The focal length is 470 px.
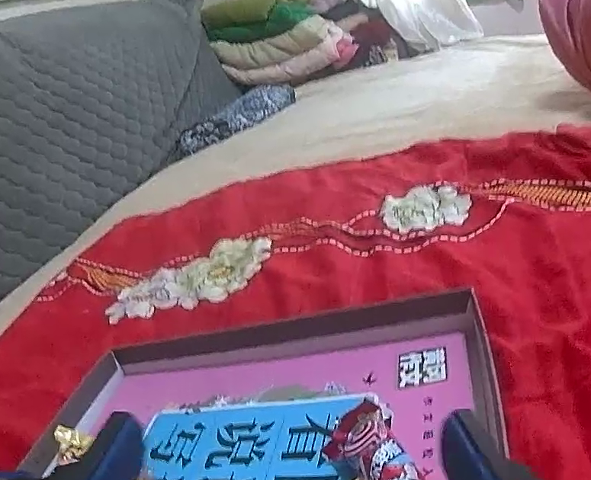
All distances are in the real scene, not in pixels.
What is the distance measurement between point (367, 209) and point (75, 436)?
14.22 inches

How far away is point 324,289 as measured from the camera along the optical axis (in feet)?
1.27

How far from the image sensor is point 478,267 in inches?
13.52

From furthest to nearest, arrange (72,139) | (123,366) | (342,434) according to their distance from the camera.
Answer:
(72,139), (123,366), (342,434)

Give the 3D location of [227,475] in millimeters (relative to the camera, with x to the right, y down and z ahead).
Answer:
(-39, 134, 243)

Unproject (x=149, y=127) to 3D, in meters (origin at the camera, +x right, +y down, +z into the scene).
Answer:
(-0.418, -0.330, 1.279)

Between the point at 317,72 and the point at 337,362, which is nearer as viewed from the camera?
the point at 337,362

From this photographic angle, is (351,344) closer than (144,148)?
Yes

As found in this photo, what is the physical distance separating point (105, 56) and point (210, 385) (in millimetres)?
1193

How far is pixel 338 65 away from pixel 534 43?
778mm

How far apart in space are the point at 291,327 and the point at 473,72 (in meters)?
0.99

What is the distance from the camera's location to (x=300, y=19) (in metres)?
1.77

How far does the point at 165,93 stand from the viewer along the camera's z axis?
1397 mm

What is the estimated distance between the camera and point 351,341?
1.034ft

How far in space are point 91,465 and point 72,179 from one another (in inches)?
40.58

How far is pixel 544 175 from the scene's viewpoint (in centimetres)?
41.7

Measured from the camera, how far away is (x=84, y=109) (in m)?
1.08

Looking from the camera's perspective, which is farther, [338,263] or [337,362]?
[338,263]

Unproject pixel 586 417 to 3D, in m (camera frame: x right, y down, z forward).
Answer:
(0.146, 0.084, 0.188)

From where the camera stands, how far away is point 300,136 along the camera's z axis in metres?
0.98

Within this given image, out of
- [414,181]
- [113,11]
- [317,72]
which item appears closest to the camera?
[414,181]

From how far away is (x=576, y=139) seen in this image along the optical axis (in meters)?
0.41

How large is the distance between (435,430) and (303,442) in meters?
0.08
